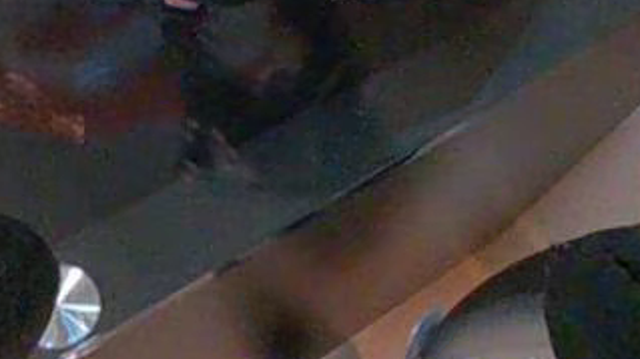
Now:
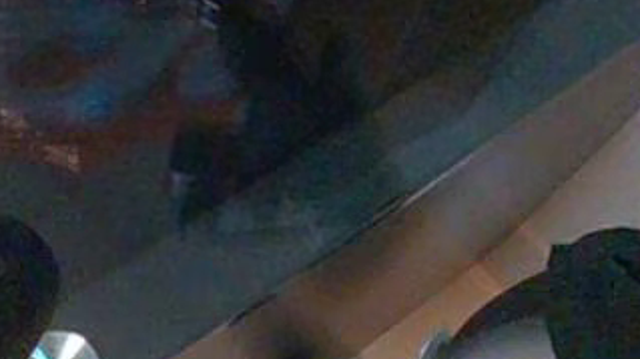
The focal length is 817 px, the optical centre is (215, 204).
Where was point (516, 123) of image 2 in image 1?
[514, 95]
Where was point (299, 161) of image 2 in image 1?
[300, 120]
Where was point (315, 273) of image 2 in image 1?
[311, 229]
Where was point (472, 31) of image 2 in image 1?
[475, 5]
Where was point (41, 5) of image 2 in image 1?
out of view
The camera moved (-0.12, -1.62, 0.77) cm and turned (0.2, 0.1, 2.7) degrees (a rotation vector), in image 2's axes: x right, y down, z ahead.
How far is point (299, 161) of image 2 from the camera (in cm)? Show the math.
Same point in image 1: (300, 120)
Lens distortion: small
Without the rotation = (300, 120) rotated by (-0.2, -0.1, -2.7) degrees = (295, 119)
Shift in y = 119 − 161 = -42 px
Pixels from centre = 119 − 204 = -85 px
Depth = (focal length × move down − pixels from centre × move ahead) ÷ shift = (817 × (-1.62) − (-85) × 0.77) ÷ (-42) = (-1323.54 − (-65.45)) ÷ (-42) = -1258.09 ÷ (-42) = 30.0 cm
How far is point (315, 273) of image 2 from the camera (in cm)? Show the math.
Same point in image 1: (311, 229)
Lens distortion: small
Without the rotation = (311, 229) rotated by (-0.2, -0.1, -2.7) degrees = (311, 227)
Shift in y = 227 − 273 = -46 px
Pixels from centre = 227 − 204 = 23 px
Depth = (focal length × move down − pixels from centre × move ahead) ÷ shift = (817 × (-1.62) − 23 × 0.77) ÷ (-46) = (-1323.54 − 17.71) ÷ (-46) = -1341.25 ÷ (-46) = 29.2 cm
